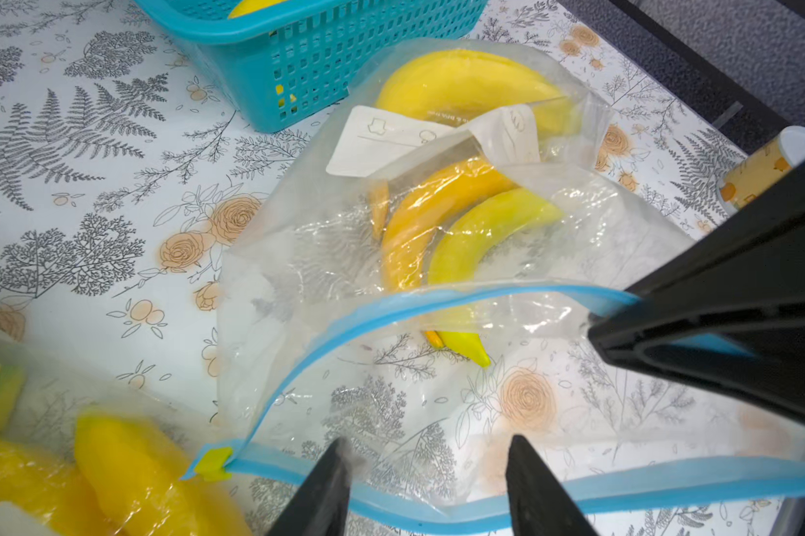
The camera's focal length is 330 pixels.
so is the teal basket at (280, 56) left of the tool tip or what
yes

Is the teal basket higher or lower than the gripper's aim point in the wrist camera, and by what distance, in centimeters? Roughly is fine.
up 10 cm

What's the camera's distance to the teal basket, in centimeters? Roughly is fine.
22 cm

